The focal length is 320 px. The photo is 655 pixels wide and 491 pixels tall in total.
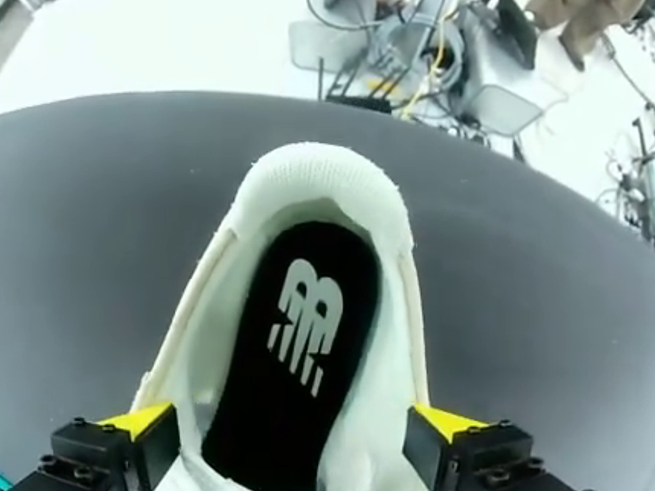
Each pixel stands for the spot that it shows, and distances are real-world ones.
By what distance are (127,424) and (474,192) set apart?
226 millimetres

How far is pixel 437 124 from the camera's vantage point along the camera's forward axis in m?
0.924

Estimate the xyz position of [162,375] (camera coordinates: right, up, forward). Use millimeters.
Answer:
(-56, -43, 92)

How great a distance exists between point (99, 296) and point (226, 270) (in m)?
0.138

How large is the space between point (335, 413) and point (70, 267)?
0.657 ft

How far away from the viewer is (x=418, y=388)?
97 millimetres

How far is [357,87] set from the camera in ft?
3.008

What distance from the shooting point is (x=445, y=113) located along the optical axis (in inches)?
36.82

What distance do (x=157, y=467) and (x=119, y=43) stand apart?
1.681 metres

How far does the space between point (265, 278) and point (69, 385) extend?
17.9cm

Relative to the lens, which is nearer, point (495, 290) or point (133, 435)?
point (133, 435)

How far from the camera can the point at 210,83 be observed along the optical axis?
1.025 meters

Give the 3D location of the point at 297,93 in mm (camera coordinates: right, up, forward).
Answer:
(-81, 474, 921)

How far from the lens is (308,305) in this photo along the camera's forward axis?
0.141 meters

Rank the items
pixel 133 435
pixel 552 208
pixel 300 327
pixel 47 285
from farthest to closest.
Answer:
pixel 552 208
pixel 47 285
pixel 300 327
pixel 133 435

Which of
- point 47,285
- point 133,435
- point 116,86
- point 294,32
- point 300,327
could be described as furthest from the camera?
point 116,86

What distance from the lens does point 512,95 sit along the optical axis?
745mm

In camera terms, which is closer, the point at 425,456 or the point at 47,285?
the point at 425,456

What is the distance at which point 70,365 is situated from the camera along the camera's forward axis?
0.535 ft

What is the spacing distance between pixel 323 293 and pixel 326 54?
2.914ft

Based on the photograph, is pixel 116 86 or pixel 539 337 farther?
pixel 116 86

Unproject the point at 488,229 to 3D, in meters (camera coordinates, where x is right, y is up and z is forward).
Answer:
(0.110, 0.014, 0.200)

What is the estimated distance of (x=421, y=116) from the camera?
924mm
